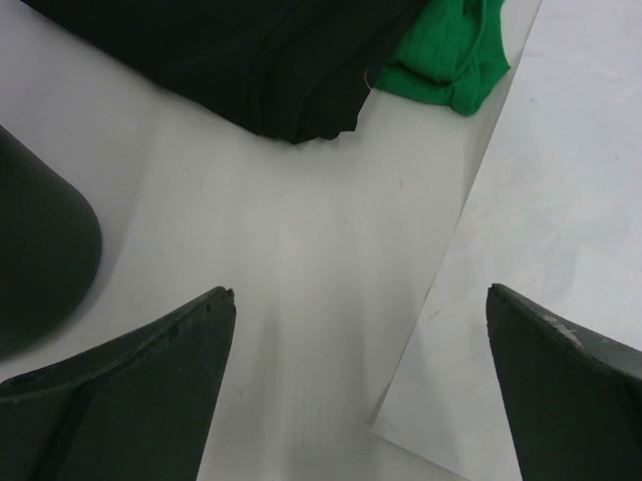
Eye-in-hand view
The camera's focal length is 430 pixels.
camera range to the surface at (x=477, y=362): 0.185m
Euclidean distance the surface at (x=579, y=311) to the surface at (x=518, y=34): 0.197m
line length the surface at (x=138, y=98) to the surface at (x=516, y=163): 0.221m
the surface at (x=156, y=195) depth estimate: 0.233m
